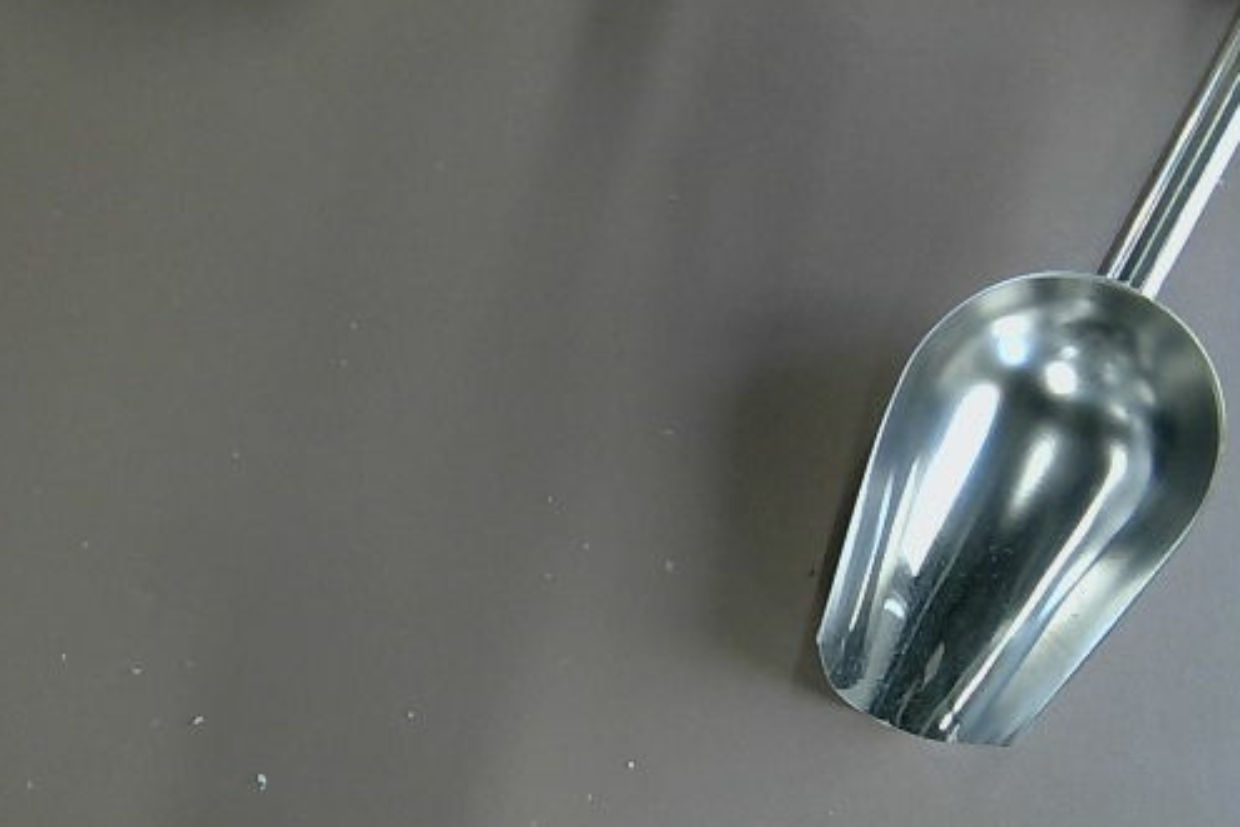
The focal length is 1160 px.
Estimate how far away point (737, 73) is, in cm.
37.9
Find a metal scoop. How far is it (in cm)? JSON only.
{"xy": [1038, 474], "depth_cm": 35.4}
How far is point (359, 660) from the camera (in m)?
0.360
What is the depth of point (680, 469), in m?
0.370
